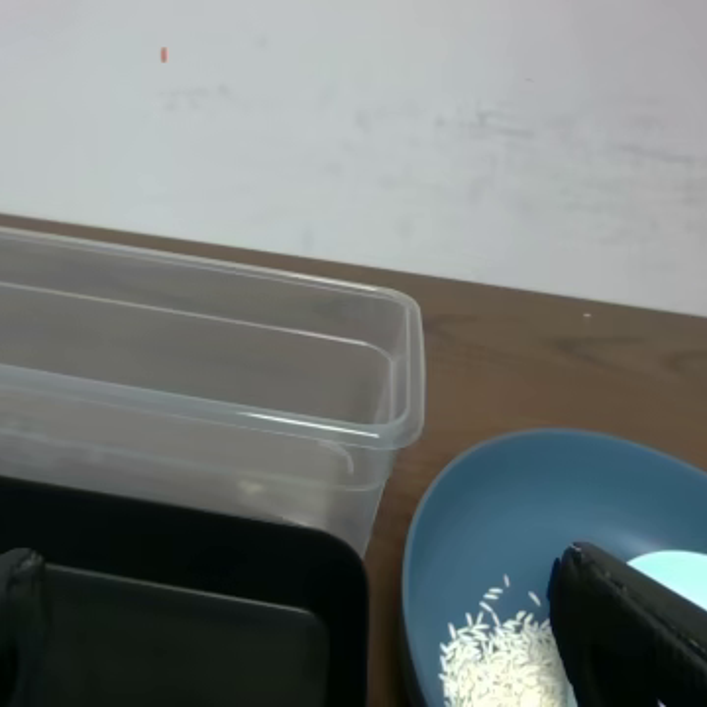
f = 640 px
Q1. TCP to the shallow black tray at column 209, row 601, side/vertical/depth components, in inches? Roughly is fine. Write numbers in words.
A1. two inches to the left, six inches down, five inches forward

